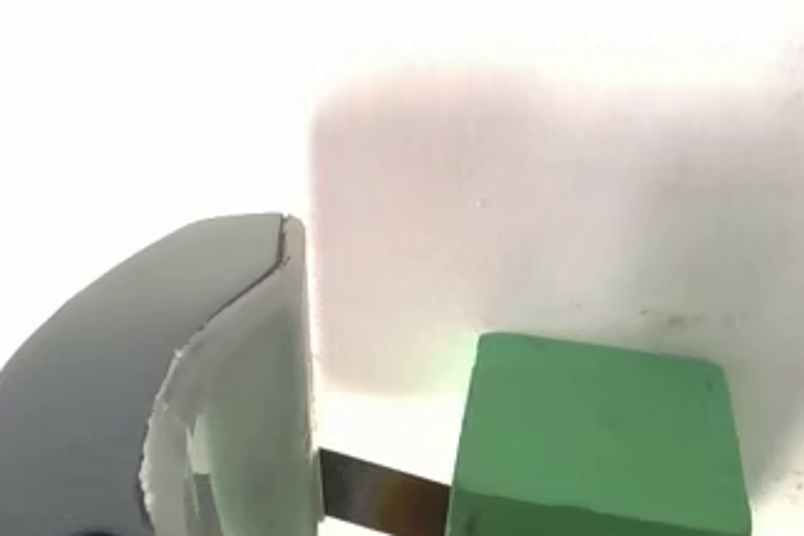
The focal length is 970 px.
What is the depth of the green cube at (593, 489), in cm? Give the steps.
Real size ≈ 4.0 cm
Endpoints: (454, 466), (750, 515)
Size in pixels = sqrt((750 - 454)^2 + (515 - 466)^2) = 300 px
Depth = focal length * real size / size in pixels = 970 * 4.0 / 300 = 12.9 cm
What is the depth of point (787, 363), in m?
0.155
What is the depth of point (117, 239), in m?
0.176
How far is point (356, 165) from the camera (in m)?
0.155
